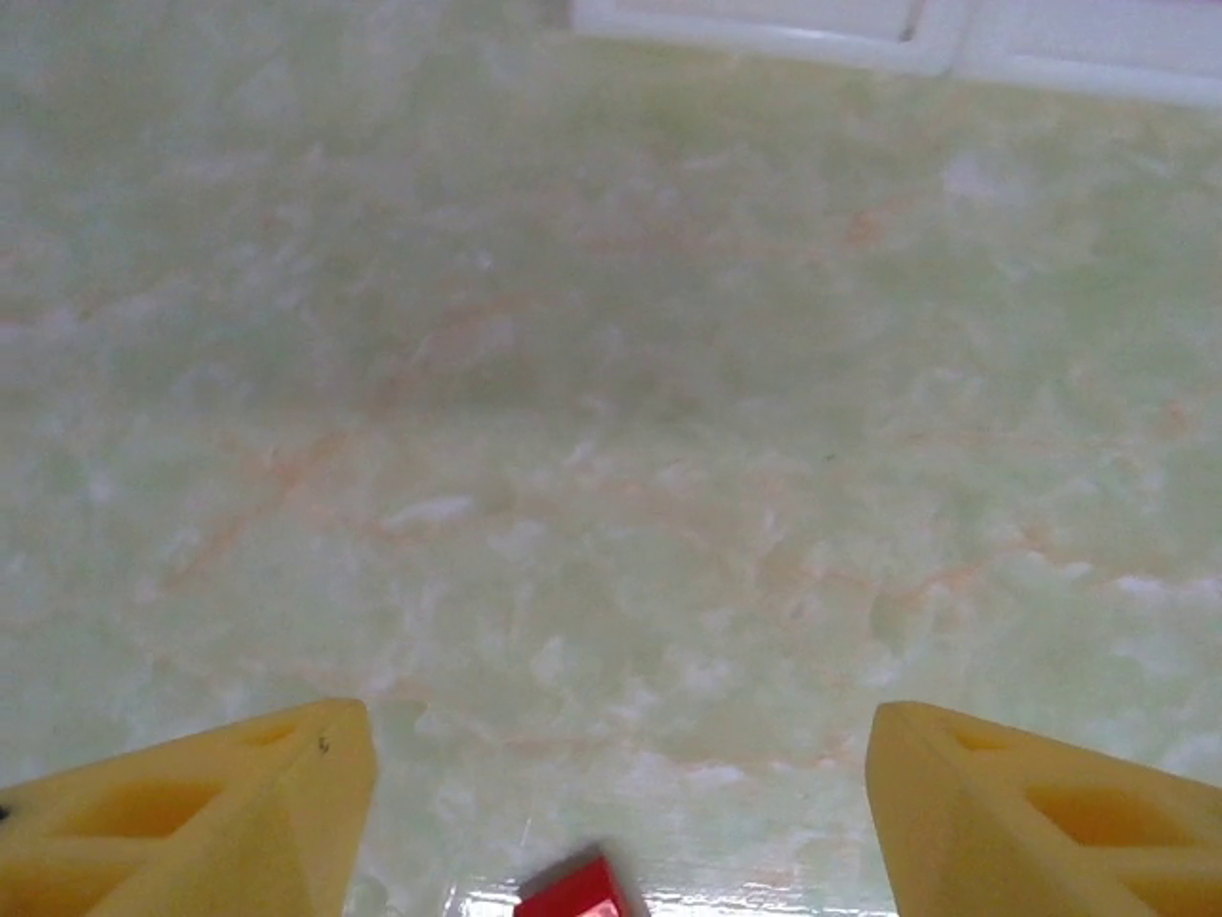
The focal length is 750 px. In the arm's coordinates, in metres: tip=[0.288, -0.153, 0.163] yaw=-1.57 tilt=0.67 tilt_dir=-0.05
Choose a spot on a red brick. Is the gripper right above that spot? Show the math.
Red brick: at (575, 891)
Where the gripper would land: (602, 624)
Offset right in the picture: about -0.007 m
Offset up in the picture: about -0.078 m
Picture right, in the arm's axes = (cos(yaw), sin(yaw)) = (cos(-1.57), sin(-1.57)) = (0.001, -1.000)
Picture up, in the arm's axes = (-sin(yaw), cos(yaw)) = (1.000, 0.001)
Move = offset right * picture right + offset up * picture up = -0.007 * (0.001, -1.000) + (-0.078) * (1.000, 0.001) = (-0.078, 0.007) m
New position = tip + move = (0.288, -0.153) + (-0.078, 0.007) = (0.210, -0.146) m
Distance to move = sqrt((-0.078)^2 + 0.007^2) = 0.078 m
Lined up (within 0.02 m)? 0.078 >= 0.02, so no
